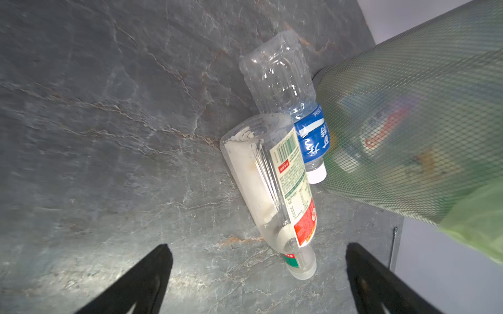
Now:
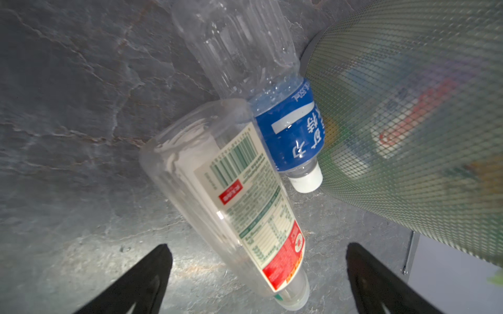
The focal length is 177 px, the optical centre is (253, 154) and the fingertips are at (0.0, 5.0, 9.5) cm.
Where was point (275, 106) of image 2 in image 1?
[302, 119]
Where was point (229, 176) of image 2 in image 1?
[284, 156]
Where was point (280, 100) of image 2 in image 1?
[305, 115]
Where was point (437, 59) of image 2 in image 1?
[395, 96]
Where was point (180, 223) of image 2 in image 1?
[227, 201]
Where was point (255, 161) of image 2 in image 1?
[295, 150]
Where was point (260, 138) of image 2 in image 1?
[296, 137]
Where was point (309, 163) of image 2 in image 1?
[318, 161]
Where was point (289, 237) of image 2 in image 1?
[309, 207]
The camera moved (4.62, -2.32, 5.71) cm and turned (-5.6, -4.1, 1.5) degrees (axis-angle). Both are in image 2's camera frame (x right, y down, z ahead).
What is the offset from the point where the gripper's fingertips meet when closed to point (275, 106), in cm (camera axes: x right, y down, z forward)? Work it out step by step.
Match in image 1: (302, 119)
Lens distortion: small
Corrected for the turn = (302, 119) rotated by (5.6, 4.1, -1.5) degrees = (316, 98)
Parallax in x = 316 - 275 = 41 px
Pixels from centre = 316 - 253 = 63 px
Depth = (focal length * move right - pixels from centre * move ahead) / parallax = (177 * 4.62 - 63 * 5.71) / 41 = (817.74 - 359.73) / 41 = 458.01 / 41 = 11.2 cm
Right of the camera = (x - centre x) * depth / focal length = (275 - 253) * 11.2 / 177 = 1.4 cm
Down from the camera = (y - centre y) * depth / focal length = (106 - 154) * 11.2 / 177 = -3.0 cm
Offset = (right, down, depth) - fingertips = (1.4, -3.0, 11.2) - (0.0, 5.0, 9.5) = (1.4, -8.0, 1.7) cm
Between the fingers? no
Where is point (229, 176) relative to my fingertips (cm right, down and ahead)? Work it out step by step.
Match in image 1: (284, 156)
Lens distortion: small
Corrected for the turn = (284, 156) rotated by (5.6, 4.1, -1.5) degrees = (297, 138)
Parallax in x = 297 - 229 = 68 px
Pixels from centre = 297 - 253 = 44 px
Depth = (focal length * move right - pixels from centre * move ahead) / parallax = (177 * 4.62 - 44 * 5.71) / 68 = (817.74 - 251.24) / 68 = 566.5 / 68 = 8.3 cm
Right of the camera = (x - centre x) * depth / focal length = (229 - 253) * 8.3 / 177 = -1.1 cm
Down from the camera = (y - centre y) * depth / focal length = (176 - 154) * 8.3 / 177 = 1.0 cm
Offset = (right, down, depth) - fingertips = (-1.1, 1.0, 8.3) - (0.0, 5.0, 9.5) = (-1.1, -4.0, -1.2) cm
Between the fingers? no
